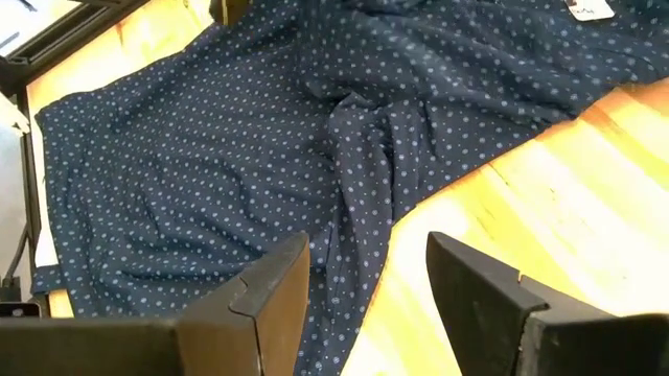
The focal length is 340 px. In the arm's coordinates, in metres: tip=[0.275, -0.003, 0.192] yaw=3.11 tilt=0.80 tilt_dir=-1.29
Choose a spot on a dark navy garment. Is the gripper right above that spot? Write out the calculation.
Dark navy garment: pixel (326, 109)
Going straight down, the gripper lands at: (422, 298)
Offset right in the picture ≈ -0.086 m
Offset up in the picture ≈ 0.204 m
Picture right, in the arm's axes = (cos(yaw), sin(yaw)) = (cos(3.11), sin(3.11)) = (-1.000, 0.032)
Picture up, in the arm's axes = (-sin(yaw), cos(yaw)) = (-0.032, -1.000)
Move = offset right · picture right + offset up · picture up = -0.086 · (-1.000, 0.032) + 0.204 · (-0.032, -1.000) = (0.079, -0.207) m
Goal = tip + move = (0.275, -0.003) + (0.079, -0.207) = (0.354, -0.210) m
Length of the move = √(0.079² + (-0.207)²) = 0.222 m
Lined up (within 0.02 m)? 0.222 ≥ 0.02, so no
